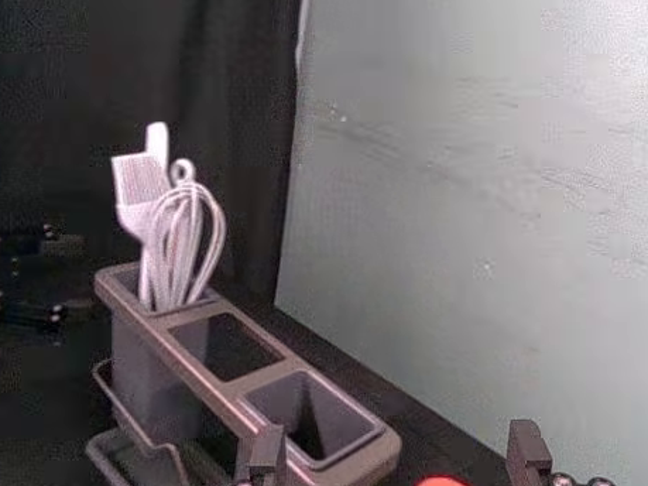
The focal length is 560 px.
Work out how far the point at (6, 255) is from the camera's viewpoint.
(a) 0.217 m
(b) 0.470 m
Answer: b
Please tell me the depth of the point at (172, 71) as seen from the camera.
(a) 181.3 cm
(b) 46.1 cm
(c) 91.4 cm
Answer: c
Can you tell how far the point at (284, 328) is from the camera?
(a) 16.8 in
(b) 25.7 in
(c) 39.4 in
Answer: b
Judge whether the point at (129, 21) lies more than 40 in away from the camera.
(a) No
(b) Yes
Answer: a
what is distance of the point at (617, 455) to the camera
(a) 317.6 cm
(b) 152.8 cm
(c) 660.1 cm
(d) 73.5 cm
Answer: d
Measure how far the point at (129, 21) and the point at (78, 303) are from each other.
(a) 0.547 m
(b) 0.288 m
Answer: a
